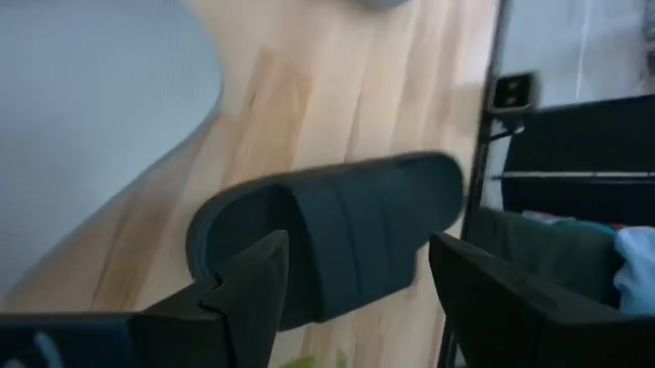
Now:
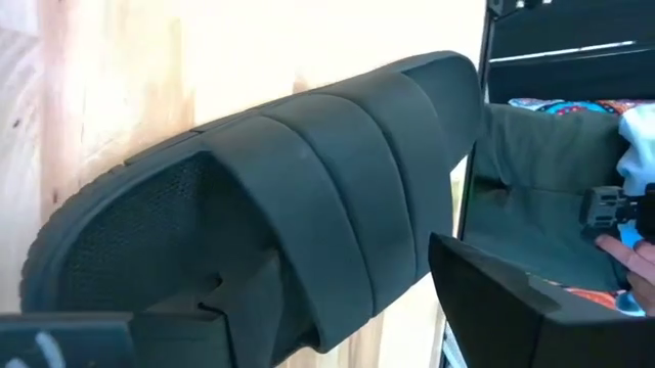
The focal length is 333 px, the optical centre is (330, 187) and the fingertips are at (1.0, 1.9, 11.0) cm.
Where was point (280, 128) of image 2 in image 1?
[321, 179]
